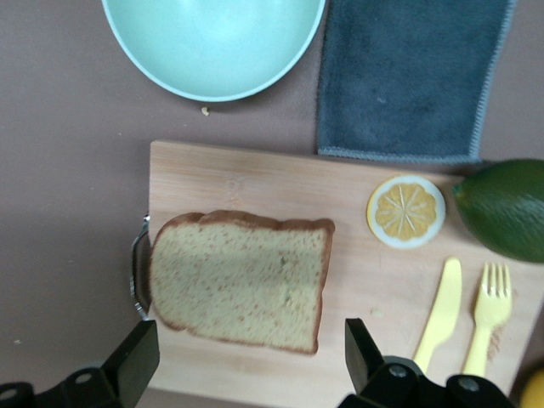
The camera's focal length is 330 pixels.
If the photo is cropped starting at the lower edge, would the lemon slice at 406,206 be removed before the yellow knife at 440,323?
no
If you guide a person sharing the camera's view toward the lemon slice at 406,206 by clock directions, with 12 straight ahead, is it closer to 3 o'clock or 9 o'clock?
3 o'clock
Would it be wrong to say the lemon slice at 406,206 is in the right half of the picture?
no
